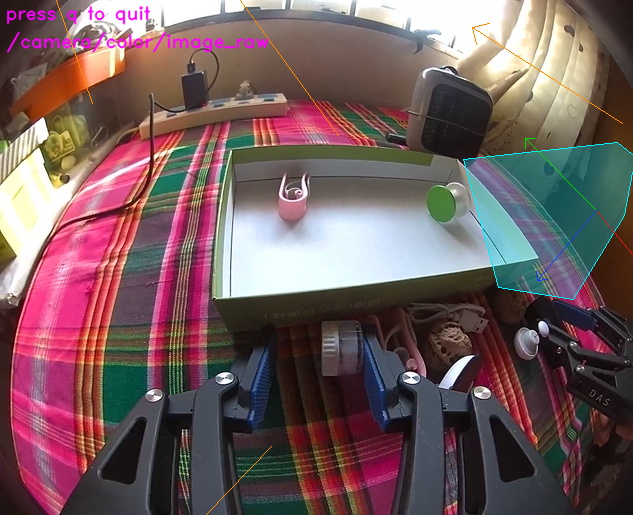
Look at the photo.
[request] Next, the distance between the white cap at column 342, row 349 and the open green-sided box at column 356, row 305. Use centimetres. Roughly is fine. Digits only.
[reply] 3
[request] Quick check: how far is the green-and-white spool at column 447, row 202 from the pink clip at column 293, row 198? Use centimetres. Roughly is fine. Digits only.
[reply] 13
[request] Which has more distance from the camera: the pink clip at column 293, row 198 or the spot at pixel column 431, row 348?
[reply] pink clip at column 293, row 198
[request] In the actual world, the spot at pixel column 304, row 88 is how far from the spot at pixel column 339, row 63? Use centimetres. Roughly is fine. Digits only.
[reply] 10
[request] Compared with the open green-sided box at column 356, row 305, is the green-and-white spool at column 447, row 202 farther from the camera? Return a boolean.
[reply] True
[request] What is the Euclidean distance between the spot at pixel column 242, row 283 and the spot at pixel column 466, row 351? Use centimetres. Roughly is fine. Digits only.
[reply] 13
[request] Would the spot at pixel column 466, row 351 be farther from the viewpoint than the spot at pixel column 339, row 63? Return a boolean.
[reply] False
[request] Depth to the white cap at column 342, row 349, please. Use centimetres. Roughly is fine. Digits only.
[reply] 10
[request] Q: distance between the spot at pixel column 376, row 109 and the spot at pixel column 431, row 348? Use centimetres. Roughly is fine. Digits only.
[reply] 51
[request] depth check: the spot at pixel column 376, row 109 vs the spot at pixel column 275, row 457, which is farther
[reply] spot at pixel column 376, row 109
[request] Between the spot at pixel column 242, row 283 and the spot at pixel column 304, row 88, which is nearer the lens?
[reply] spot at pixel column 242, row 283
